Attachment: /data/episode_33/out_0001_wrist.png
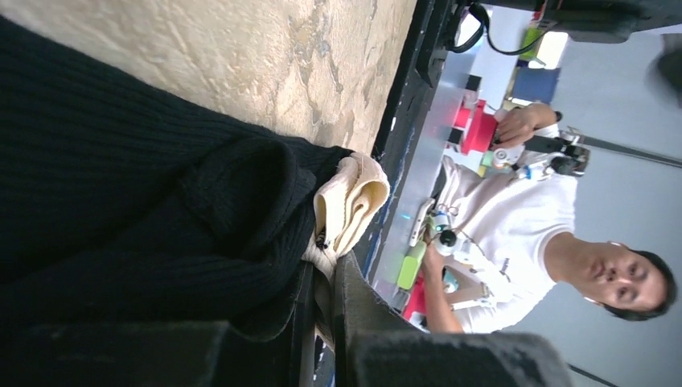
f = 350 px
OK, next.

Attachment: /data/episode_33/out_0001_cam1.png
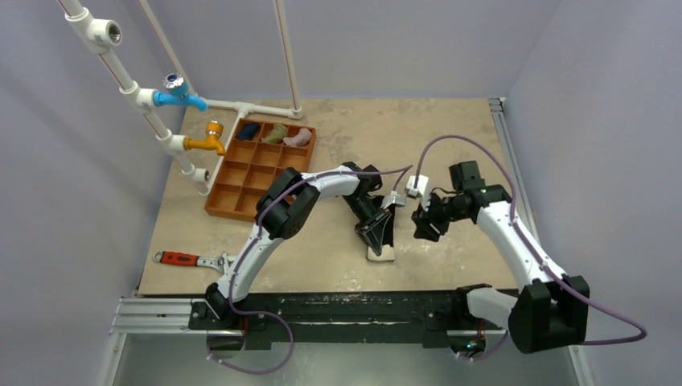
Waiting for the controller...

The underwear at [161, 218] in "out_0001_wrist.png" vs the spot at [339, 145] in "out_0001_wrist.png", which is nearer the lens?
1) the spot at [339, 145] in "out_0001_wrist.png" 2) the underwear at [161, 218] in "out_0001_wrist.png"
2)
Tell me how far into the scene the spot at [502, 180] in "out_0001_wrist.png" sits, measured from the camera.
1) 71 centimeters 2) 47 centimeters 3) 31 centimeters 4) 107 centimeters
4)
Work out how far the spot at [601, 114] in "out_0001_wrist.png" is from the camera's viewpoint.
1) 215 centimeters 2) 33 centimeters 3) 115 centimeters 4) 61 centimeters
1)
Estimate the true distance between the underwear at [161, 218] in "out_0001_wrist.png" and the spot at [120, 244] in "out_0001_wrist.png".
1 centimeter.
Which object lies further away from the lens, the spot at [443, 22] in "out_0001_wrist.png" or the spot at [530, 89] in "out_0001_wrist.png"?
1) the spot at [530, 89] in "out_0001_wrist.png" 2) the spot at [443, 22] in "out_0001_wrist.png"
1)
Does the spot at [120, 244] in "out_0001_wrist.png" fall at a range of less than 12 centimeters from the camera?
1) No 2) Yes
2)
